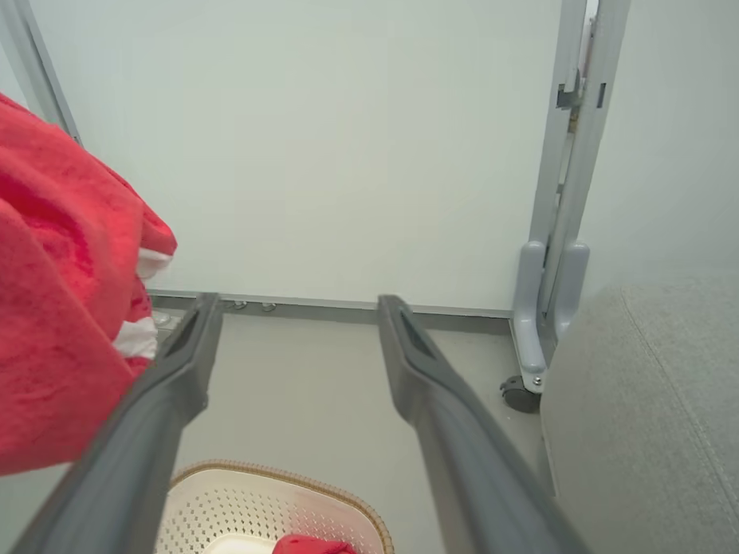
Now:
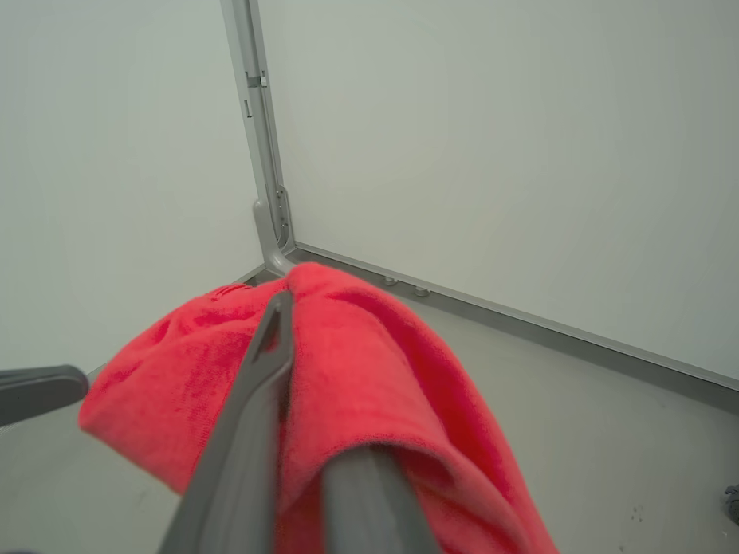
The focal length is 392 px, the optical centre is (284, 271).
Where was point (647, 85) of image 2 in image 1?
[370, 116]
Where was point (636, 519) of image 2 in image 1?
hidden
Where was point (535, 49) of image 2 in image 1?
[293, 99]
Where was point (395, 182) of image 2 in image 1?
[220, 216]
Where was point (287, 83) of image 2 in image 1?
[103, 144]
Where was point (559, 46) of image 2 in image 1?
[308, 95]
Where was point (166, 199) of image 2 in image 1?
out of view
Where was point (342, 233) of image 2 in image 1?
[187, 271]
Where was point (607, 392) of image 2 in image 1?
hidden
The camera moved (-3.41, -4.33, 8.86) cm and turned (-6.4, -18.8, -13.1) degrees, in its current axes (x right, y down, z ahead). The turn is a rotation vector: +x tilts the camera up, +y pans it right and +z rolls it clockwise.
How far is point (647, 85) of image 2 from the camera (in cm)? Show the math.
In image 1: (370, 116)
Lens distortion: too large to triangulate
Depth by eye ≈ 47.9 cm
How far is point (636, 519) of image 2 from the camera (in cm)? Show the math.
In image 1: hidden, so can't triangulate
Depth by eye ≈ 49.5 cm
